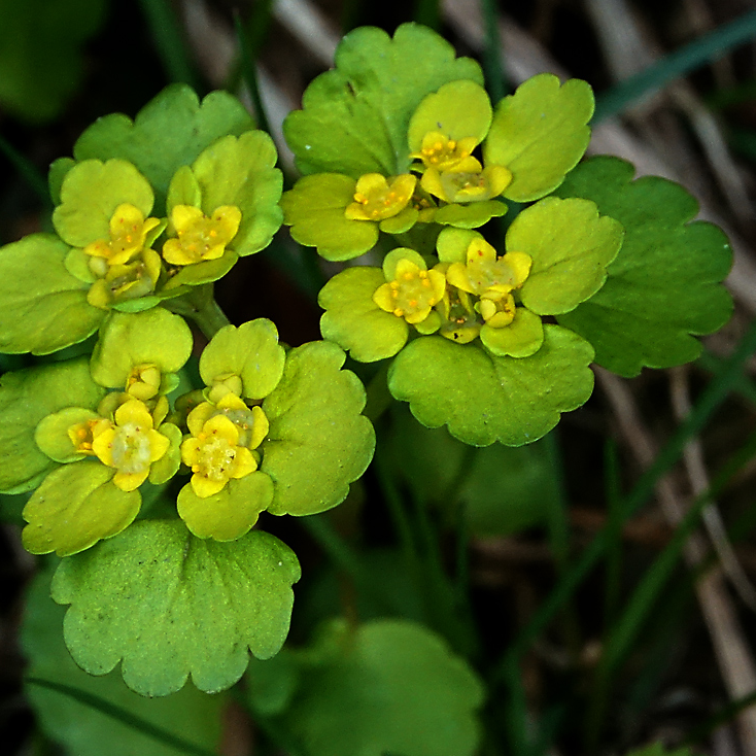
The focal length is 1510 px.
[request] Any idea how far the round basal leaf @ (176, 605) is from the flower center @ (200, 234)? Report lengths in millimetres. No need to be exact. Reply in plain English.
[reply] From the round basal leaf @ (176, 605) to the flower center @ (200, 234) it is 30 millimetres.
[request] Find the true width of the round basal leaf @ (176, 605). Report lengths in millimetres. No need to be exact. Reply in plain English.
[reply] The estimated width of the round basal leaf @ (176, 605) is 18 millimetres.
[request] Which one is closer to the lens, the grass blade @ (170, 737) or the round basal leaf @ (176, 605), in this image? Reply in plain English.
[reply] Comparing how far the grass blade @ (170, 737) and the round basal leaf @ (176, 605) are from the camera, the nearer is the round basal leaf.
